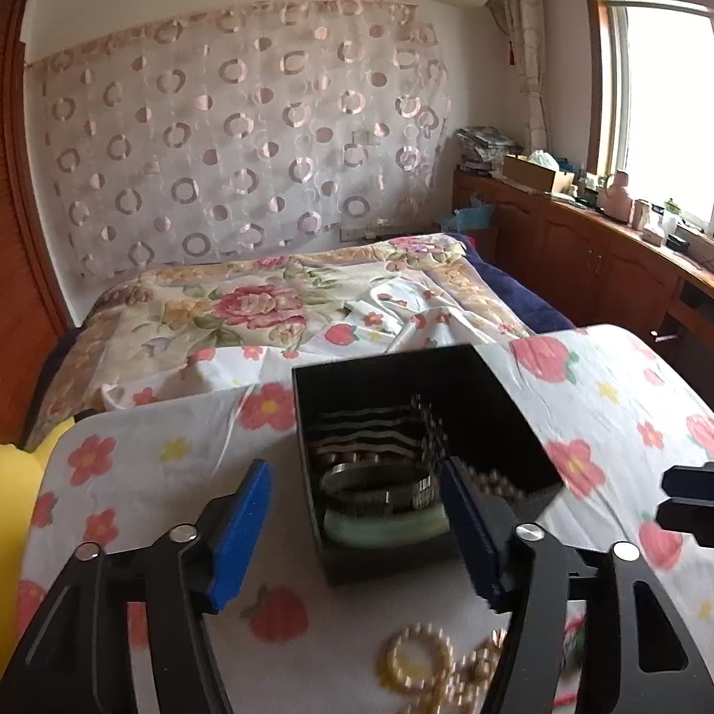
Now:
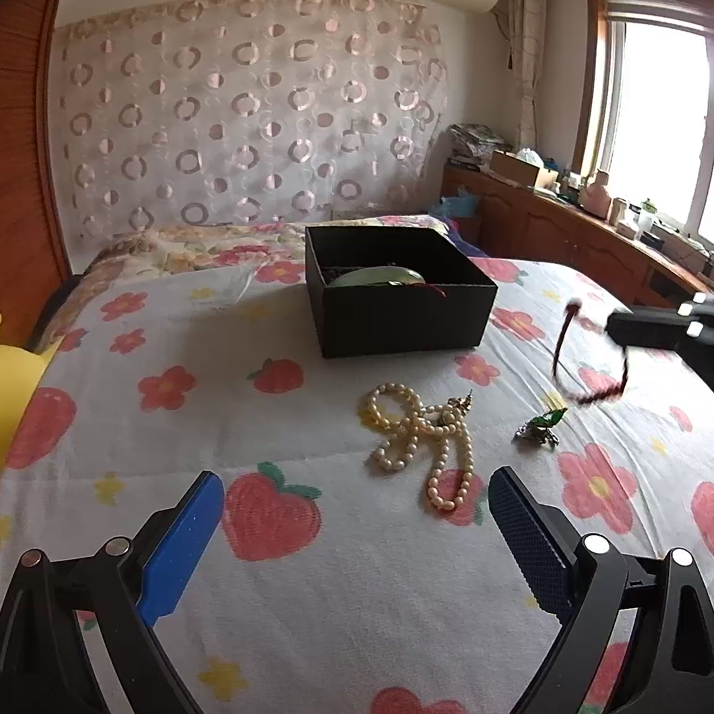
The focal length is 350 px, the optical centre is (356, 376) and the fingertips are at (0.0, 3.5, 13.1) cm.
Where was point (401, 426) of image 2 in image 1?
[425, 690]
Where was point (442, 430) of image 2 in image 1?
[473, 691]
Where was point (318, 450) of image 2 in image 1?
out of view
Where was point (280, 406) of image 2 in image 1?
[282, 662]
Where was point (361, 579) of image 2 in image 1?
out of view
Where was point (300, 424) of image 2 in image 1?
[306, 686]
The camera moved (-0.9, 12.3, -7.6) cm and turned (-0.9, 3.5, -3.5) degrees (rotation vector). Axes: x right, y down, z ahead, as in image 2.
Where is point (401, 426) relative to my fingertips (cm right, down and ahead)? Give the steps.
Same point in image 1: (425, 690)
Lens distortion: too large to triangulate
Depth by eye: about 19.9 cm
Right of the camera = (x - centre x) * depth / focal length = (401 - 356) * 19.9 / 350 = 2.6 cm
Down from the camera = (y - centre y) * depth / focal length = (426 - 376) * 19.9 / 350 = 2.8 cm
From the fingertips = (right, down, depth) - fingertips = (2.6, 2.8, 19.9) - (0.0, 3.5, 13.1) = (2.6, -0.7, 6.8) cm
If I closed now, would that point be between the fingertips? no
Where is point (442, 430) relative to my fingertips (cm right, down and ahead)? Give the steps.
Same point in image 1: (473, 691)
Lens distortion: too large to triangulate
Depth by eye: about 18.7 cm
Right of the camera = (x - centre x) * depth / focal length = (442 - 356) * 18.7 / 350 = 4.6 cm
Down from the camera = (y - centre y) * depth / focal length = (430 - 376) * 18.7 / 350 = 2.9 cm
From the fingertips = (right, down, depth) - fingertips = (4.6, 2.9, 18.7) - (0.0, 3.5, 13.1) = (4.6, -0.6, 5.6) cm
If I closed now, would that point be between the fingertips? no
